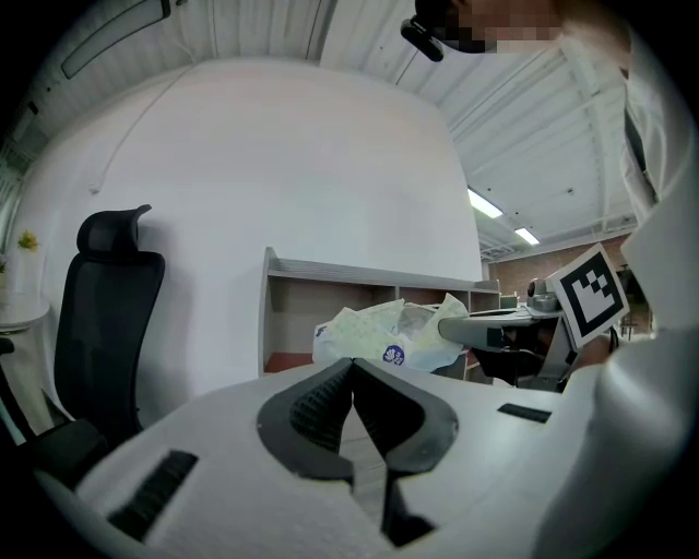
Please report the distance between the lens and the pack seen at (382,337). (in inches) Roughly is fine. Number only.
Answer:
6
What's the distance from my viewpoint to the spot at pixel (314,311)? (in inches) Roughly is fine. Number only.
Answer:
18
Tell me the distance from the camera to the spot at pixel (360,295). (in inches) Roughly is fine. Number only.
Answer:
20
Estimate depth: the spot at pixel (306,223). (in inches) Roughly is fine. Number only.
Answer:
19
